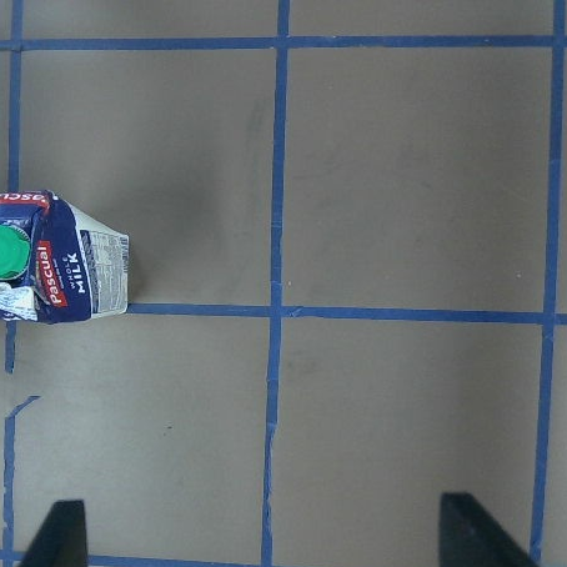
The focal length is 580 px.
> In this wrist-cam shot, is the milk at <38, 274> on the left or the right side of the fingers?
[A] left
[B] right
[A]
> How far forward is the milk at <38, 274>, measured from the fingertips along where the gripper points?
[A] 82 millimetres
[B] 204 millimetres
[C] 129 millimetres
[B]
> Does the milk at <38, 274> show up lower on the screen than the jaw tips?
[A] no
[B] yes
[A]
